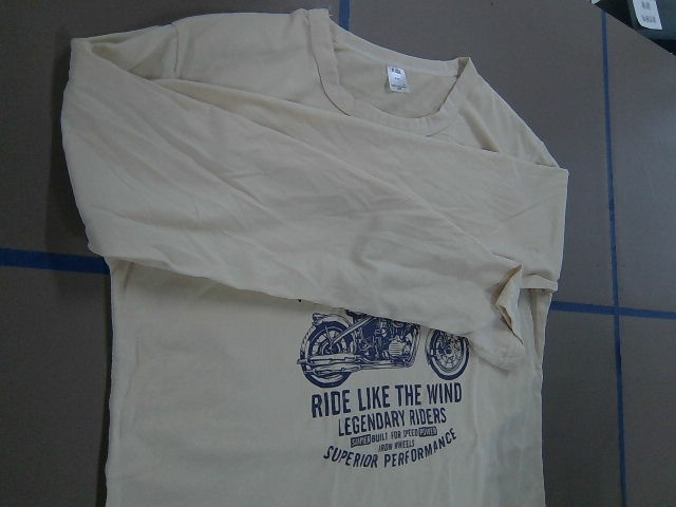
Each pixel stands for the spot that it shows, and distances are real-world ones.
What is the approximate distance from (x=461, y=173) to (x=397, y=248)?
11.3 centimetres

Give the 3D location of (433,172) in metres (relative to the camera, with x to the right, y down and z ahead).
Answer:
(0.088, -0.078, 0.456)

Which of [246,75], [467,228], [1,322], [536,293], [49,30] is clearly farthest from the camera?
[536,293]

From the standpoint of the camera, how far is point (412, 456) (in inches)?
15.91

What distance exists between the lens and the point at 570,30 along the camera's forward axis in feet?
1.989

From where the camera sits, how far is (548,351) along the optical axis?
51.8cm

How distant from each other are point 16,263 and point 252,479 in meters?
0.201

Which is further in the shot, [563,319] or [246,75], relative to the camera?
[563,319]

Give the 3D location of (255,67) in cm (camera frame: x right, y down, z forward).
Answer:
(-6.3, -14.4, 37.3)

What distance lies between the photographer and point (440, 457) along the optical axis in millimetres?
420

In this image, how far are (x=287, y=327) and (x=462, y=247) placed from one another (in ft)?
0.616

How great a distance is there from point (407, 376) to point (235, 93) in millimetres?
264

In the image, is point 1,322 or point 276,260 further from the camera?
point 276,260

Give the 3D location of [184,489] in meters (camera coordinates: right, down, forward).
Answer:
(-0.097, 0.147, 0.310)

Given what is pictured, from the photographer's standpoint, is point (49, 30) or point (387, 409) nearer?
point (49, 30)

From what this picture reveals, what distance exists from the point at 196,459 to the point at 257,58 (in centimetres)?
28.9

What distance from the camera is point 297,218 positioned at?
37.2 centimetres

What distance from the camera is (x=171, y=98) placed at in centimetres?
33.6

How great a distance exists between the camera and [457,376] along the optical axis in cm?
44.5

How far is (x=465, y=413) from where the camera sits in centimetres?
44.2

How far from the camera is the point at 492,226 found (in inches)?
19.15

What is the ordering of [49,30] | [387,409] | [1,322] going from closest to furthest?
[1,322], [49,30], [387,409]
